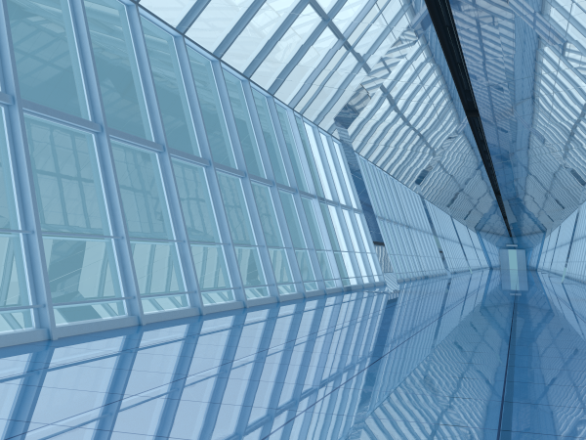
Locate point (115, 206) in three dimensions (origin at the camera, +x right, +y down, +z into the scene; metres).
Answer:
(-2.11, -0.14, 10.10)

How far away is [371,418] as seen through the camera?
16.0ft

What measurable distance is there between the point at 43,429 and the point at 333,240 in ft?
112

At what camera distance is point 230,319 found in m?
11.3

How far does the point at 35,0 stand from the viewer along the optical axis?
4064 cm

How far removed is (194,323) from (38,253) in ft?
9.38

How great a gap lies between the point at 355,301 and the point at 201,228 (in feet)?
48.9

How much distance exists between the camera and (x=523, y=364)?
25.3 ft

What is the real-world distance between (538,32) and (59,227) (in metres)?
27.9

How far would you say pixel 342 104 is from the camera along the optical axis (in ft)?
62.6

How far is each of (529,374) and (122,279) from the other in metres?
4.76

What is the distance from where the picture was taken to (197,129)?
14.2m

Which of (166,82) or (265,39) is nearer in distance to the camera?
(265,39)

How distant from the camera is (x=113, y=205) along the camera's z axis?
10.1 metres

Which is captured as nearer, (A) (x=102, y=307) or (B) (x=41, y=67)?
(A) (x=102, y=307)

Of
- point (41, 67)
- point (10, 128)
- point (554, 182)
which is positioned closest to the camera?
point (10, 128)

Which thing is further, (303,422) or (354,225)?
(354,225)

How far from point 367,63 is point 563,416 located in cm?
900

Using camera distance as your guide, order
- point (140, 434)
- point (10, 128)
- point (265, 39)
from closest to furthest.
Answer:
1. point (140, 434)
2. point (10, 128)
3. point (265, 39)

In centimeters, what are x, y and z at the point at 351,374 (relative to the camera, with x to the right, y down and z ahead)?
(40, 105, 655)

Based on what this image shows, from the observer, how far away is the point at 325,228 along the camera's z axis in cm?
2170

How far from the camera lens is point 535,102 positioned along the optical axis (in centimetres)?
1658

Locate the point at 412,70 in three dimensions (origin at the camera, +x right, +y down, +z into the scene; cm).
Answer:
(195, -235, 1343)
